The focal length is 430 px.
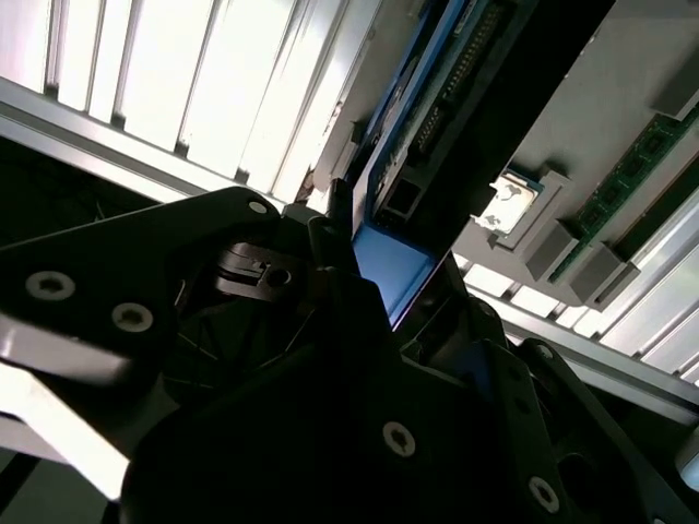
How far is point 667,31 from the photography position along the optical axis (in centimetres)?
21.5

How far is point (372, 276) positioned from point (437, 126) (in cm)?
4.3

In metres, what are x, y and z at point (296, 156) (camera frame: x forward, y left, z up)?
(0.263, 0.031, 0.063)

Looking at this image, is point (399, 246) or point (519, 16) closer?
point (519, 16)

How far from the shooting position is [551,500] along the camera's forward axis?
0.218 feet

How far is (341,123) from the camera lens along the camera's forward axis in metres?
0.25

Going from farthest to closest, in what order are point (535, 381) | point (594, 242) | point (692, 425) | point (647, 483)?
point (692, 425), point (594, 242), point (535, 381), point (647, 483)

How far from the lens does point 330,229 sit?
0.390 feet

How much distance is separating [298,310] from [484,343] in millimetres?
45

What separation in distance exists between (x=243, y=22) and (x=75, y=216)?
121.3 cm

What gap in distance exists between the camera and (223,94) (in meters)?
0.25

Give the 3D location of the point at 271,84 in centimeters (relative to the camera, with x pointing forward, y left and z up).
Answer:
(24.3, 4.3, 9.9)

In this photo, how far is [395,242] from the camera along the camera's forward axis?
11.1 centimetres

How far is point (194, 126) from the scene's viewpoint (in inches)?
10.10

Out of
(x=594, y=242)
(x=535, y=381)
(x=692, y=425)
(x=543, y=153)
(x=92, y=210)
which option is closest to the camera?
(x=535, y=381)

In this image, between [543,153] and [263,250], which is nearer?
[263,250]

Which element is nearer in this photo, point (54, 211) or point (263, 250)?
point (263, 250)

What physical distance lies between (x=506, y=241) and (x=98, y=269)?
0.24m

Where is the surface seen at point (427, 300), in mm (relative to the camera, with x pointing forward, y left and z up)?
(134, -25, -13)

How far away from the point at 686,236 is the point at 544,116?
0.440ft

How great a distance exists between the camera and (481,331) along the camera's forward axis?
11.4cm

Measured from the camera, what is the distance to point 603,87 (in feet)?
0.75

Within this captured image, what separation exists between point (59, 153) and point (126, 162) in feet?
0.13
